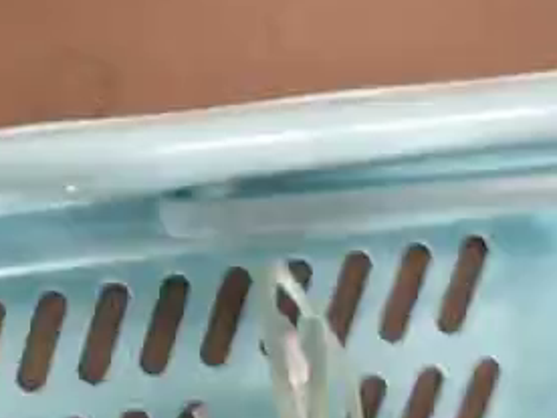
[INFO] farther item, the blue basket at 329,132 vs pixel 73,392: Pixel 73,392.
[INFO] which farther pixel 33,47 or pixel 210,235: Pixel 33,47.
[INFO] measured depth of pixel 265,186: 11 centimeters.
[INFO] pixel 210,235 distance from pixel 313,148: 2 centimeters.
